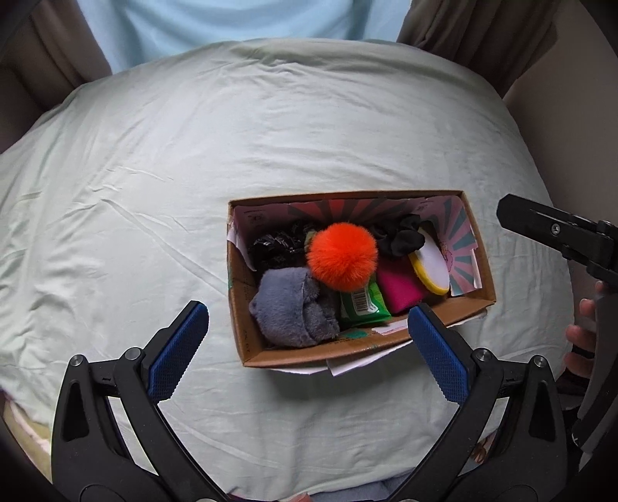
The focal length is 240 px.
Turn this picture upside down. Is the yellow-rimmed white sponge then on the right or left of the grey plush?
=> left
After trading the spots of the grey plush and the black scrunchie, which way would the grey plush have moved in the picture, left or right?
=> right
